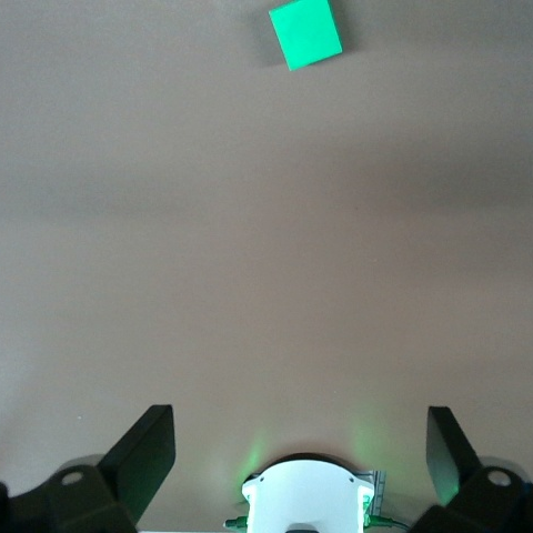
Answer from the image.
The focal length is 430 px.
What's the depth to the green cube?
[a] 29 mm
[b] 124 mm
[c] 255 mm
[d] 60 mm
[c] 255 mm

In the wrist cam, what up/down offset separates the end effector's pointing axis from the green cube?
[a] 195 mm down
[b] 195 mm up
[b] 195 mm up

